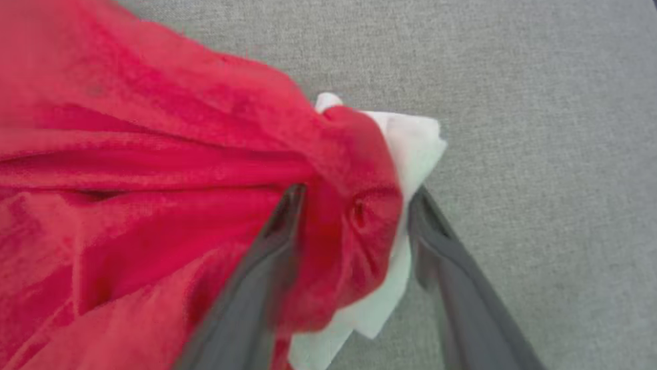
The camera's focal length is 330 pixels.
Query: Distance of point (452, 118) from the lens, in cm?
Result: Along the camera's viewing axis, point (452, 118) is 14.7 cm out.
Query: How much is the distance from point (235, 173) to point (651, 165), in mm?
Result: The direct distance between point (235, 173) and point (651, 165) works out to 204 mm.
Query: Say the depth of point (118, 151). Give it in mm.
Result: The distance from the camera to point (118, 151) is 122 mm.
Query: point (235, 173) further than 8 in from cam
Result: No
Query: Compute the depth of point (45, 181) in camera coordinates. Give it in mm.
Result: The estimated depth of point (45, 181) from the camera is 117 mm.
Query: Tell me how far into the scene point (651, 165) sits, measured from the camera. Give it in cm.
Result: The estimated depth of point (651, 165) from the camera is 15.3 cm.
